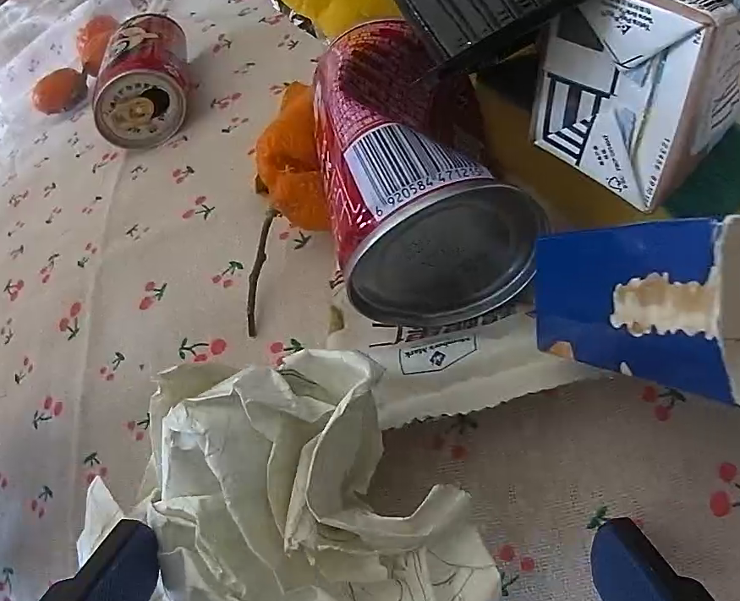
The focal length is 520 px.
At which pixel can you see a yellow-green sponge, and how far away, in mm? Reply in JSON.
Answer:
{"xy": [738, 171], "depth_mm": 113}

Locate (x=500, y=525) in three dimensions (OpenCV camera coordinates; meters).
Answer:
(0.033, 0.055, 0.118)

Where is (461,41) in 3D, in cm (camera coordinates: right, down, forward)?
(1.7, -5.0, 9.1)

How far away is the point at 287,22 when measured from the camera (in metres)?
0.280

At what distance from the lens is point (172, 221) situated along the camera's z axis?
8.35 inches

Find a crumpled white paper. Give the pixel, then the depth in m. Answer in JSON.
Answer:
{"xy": [307, 509], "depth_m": 0.093}

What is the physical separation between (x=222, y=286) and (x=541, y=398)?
117 mm

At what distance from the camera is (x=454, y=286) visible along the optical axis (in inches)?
4.91

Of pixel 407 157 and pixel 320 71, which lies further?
pixel 320 71

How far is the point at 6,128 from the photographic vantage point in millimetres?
354

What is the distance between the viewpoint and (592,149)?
0.336ft

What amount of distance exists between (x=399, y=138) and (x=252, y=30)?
0.234m

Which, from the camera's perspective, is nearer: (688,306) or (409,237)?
(688,306)

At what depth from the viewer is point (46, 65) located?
1.274ft

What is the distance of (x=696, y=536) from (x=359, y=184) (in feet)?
0.374

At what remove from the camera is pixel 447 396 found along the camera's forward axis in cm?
12.2

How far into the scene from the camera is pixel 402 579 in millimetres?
96

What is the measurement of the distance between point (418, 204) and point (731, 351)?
6.8cm

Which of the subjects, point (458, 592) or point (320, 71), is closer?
point (458, 592)

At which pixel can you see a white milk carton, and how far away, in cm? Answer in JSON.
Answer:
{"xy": [645, 95], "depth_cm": 8.5}
